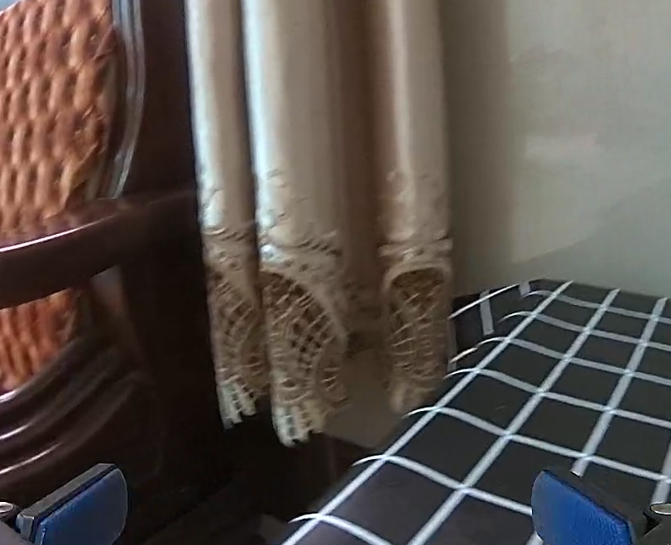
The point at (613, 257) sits 492 mm from the camera.
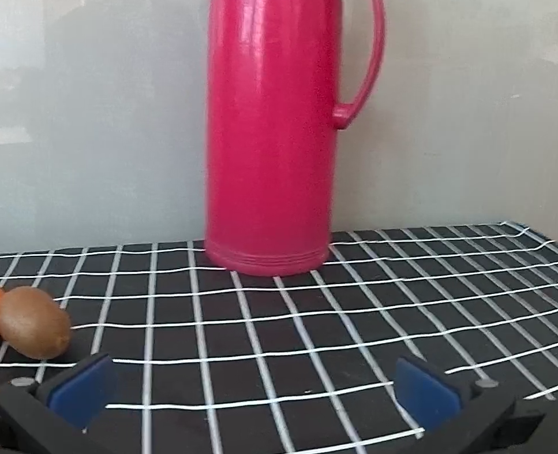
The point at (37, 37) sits 389 mm from the camera.
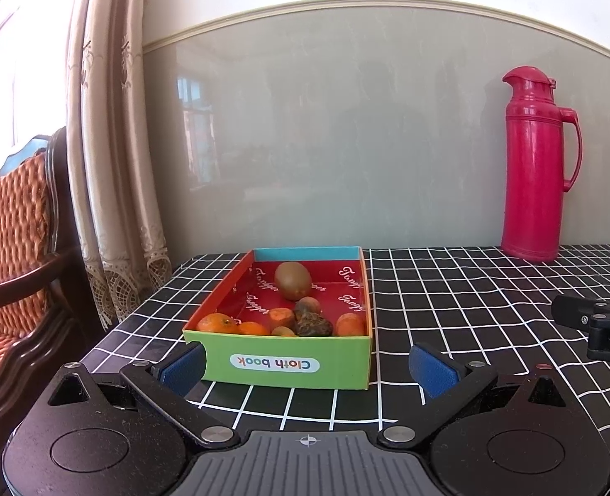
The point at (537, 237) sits 479 mm from the camera.
